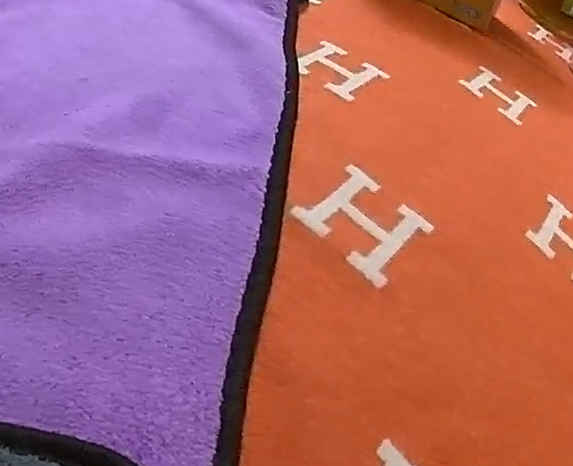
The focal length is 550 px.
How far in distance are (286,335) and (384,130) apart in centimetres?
13.3

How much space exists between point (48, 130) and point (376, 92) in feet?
0.544

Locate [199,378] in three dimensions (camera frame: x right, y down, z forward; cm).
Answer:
(-2.5, 4.3, 15.5)

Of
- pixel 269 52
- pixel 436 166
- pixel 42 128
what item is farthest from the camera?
pixel 269 52

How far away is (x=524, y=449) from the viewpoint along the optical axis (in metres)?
0.167

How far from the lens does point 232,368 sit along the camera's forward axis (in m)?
0.159

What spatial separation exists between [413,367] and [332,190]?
81 millimetres

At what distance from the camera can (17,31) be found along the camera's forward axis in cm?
27.2

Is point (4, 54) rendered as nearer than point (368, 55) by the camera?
Yes

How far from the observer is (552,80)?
372 millimetres

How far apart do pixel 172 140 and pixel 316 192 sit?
0.203 feet

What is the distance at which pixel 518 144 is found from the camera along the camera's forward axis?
0.291 metres

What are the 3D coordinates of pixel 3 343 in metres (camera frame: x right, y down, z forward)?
(-0.086, 0.031, 0.148)

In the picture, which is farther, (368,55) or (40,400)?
(368,55)

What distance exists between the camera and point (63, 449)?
0.109 metres

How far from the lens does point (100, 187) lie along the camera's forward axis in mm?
197

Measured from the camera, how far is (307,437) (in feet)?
0.502

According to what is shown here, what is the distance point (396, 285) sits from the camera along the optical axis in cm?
19.9

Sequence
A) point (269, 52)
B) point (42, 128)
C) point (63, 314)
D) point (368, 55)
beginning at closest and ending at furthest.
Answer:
1. point (63, 314)
2. point (42, 128)
3. point (269, 52)
4. point (368, 55)

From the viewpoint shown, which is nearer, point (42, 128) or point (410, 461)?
point (410, 461)

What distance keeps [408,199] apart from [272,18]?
0.148 meters

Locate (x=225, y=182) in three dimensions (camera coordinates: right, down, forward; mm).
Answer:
(-23, -20, 211)

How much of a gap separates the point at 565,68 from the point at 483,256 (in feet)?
0.915
